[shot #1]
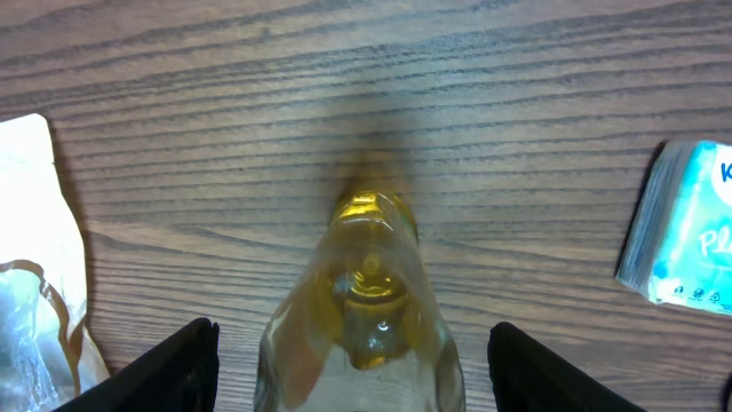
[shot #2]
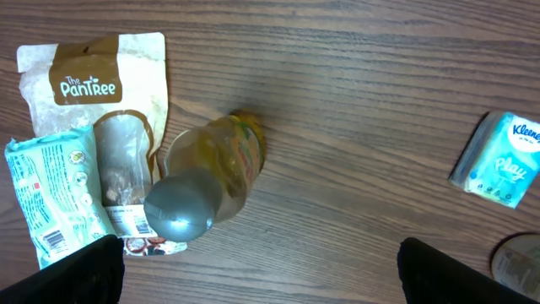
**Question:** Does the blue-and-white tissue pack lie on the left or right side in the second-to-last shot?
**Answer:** Right.

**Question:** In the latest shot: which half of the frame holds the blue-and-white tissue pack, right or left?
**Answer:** Right.

